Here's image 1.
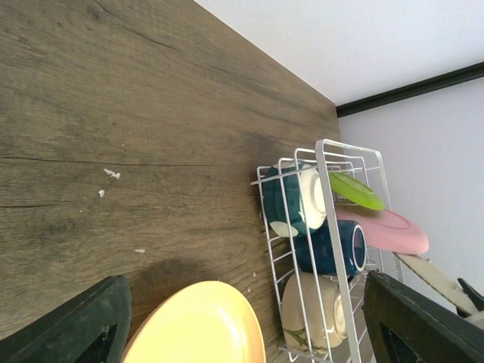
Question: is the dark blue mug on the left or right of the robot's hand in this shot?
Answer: right

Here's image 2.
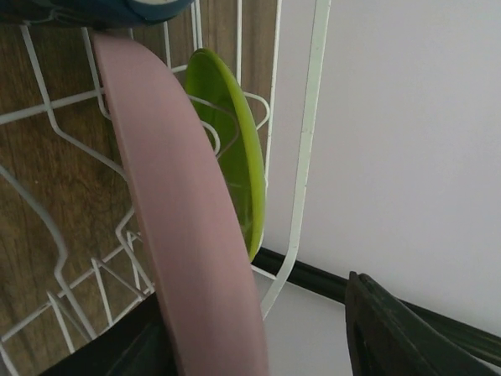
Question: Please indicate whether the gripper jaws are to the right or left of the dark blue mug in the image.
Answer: right

